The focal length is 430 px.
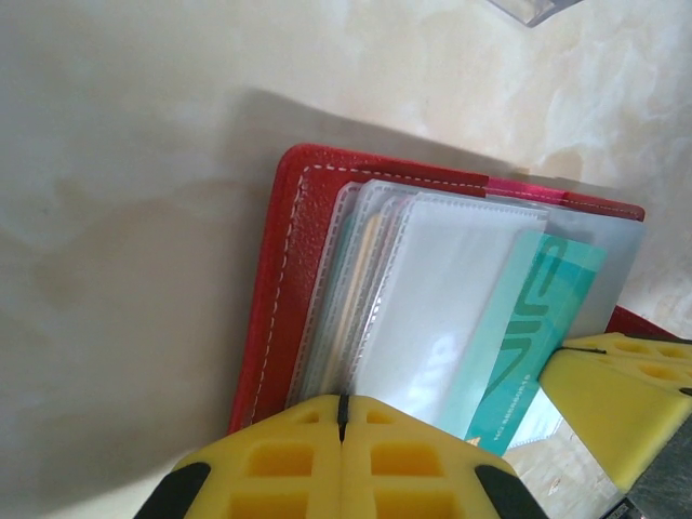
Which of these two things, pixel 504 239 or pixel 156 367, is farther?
pixel 504 239

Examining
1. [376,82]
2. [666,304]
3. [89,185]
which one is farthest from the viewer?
[666,304]

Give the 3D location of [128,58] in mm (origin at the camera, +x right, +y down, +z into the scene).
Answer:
(-29, -28, 58)

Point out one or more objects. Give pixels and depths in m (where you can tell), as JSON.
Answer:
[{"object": "clear plastic sleeves", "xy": [443, 304]}, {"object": "red stitched cover", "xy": [283, 281], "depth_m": 0.076}, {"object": "teal plastic vip card", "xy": [530, 325], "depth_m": 0.126}]

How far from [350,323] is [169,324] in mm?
34

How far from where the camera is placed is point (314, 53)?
2.88 inches

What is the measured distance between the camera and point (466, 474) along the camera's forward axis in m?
0.061

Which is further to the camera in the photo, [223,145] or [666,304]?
[666,304]

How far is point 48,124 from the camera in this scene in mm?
56

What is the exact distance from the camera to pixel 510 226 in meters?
0.100

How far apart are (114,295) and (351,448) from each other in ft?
0.150

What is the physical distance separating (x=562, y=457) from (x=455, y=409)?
170mm

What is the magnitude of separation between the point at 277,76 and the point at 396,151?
0.031m

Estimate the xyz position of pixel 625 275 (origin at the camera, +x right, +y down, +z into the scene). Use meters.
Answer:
(0.104, 0.004, 0.153)

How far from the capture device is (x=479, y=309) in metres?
0.107

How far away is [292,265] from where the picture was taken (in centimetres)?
7.5

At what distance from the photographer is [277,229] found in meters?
0.071

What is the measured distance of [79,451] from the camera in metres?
0.074
